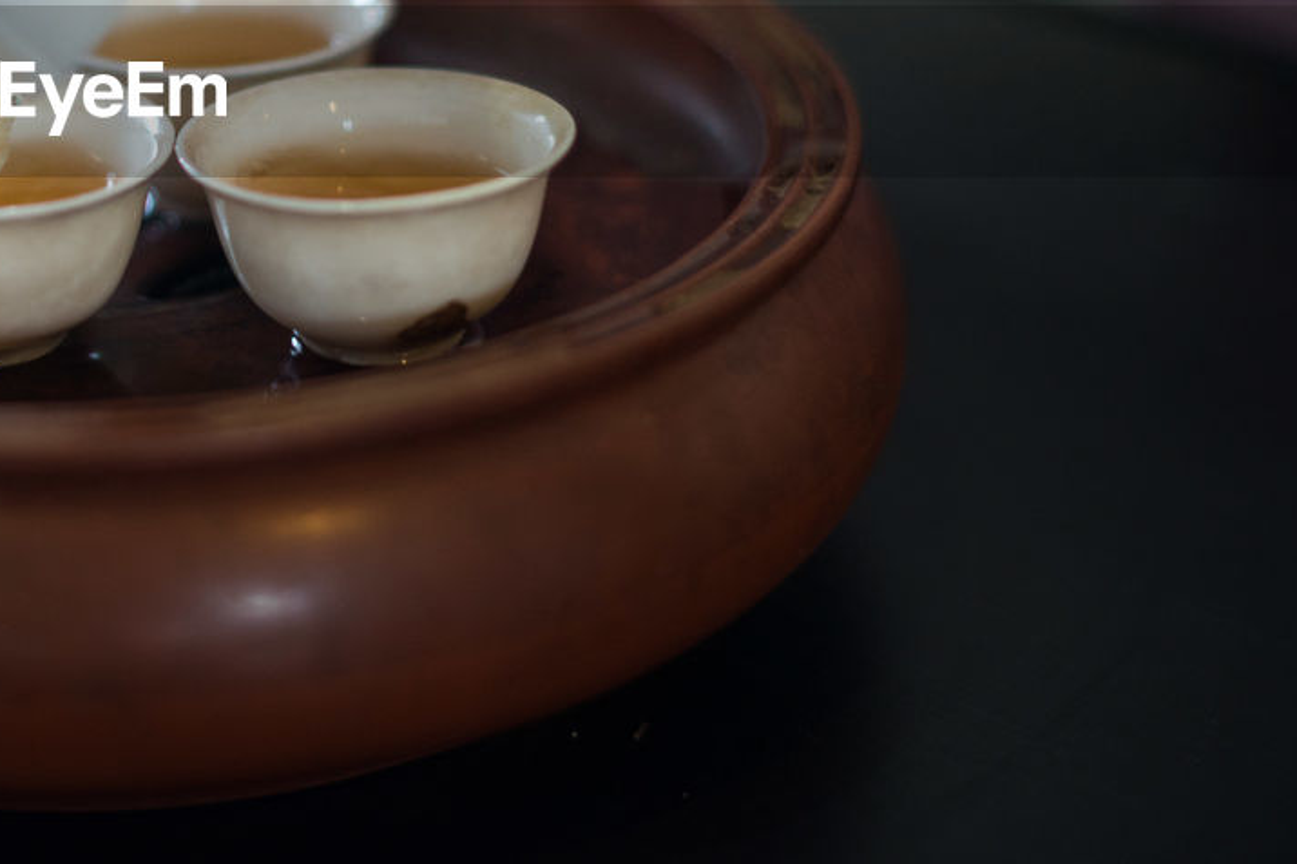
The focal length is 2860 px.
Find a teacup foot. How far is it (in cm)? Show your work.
Location: (388, 350)
Edge pixels: (297, 350), (482, 336)
Size in pixels = √((482 − 297)² + (350 − 336)²) = 186 px
Actual size ≈ 3.1 cm
Distance from the camera = focal length × actual size ÷ size in pixels = 2860 × 3.1 ÷ 186 = 47.7 cm
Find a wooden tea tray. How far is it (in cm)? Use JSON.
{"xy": [124, 468], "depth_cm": 40.3}
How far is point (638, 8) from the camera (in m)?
0.596
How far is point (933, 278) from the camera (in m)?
0.577
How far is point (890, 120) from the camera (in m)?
0.645
